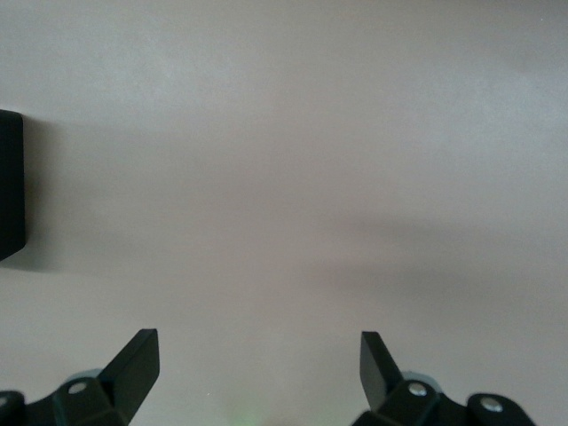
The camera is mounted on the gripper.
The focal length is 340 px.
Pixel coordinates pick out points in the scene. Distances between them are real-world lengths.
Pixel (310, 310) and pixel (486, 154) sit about 14.9 in from each other.
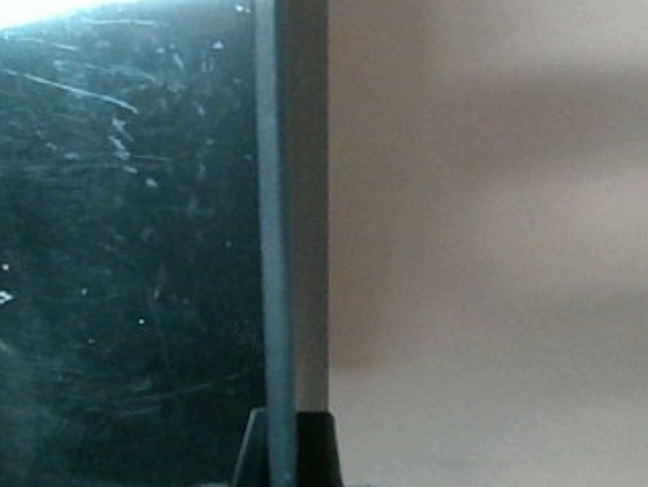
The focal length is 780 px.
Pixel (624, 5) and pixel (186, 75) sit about 4.9 in from each other.
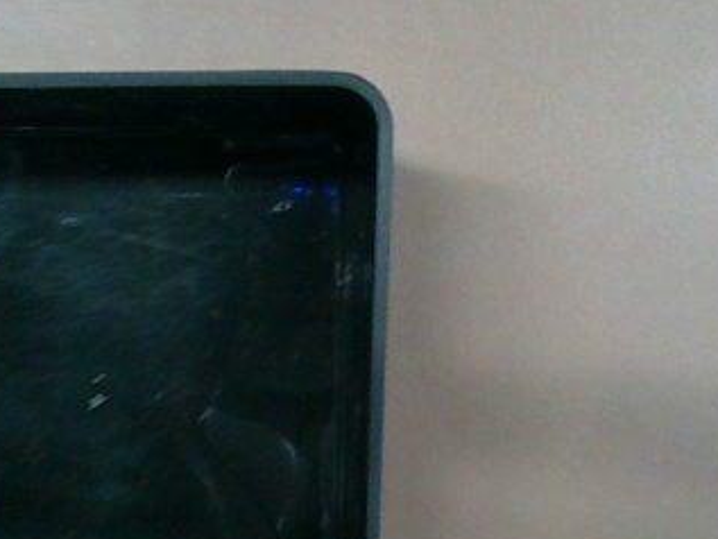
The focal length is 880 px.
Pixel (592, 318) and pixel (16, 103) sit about 8.4 in from each other.
